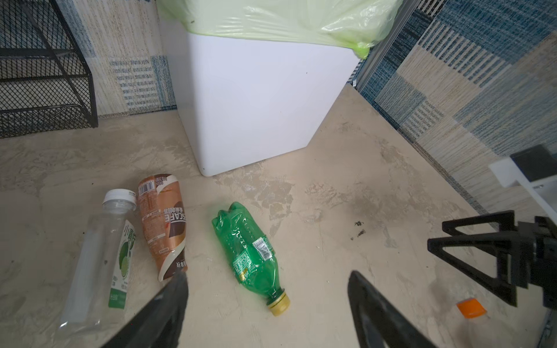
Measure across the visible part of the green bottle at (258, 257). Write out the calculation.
True span: about 6.4 cm
Edges: (233, 270), (274, 250)
Apparent span = sqrt((274 - 233)^2 + (270 - 250)^2) = 46 px
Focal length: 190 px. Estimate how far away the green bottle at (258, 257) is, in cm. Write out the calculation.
Distance = focal length * true span / apparent span = 190 * 6.4 / 46 = 26.4 cm
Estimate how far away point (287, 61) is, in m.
0.25
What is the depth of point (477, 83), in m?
0.49
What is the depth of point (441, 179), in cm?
54.4
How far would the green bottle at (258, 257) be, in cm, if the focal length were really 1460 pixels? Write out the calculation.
Distance = focal length * true span / apparent span = 1460 * 6.4 / 46 = 203.1 cm
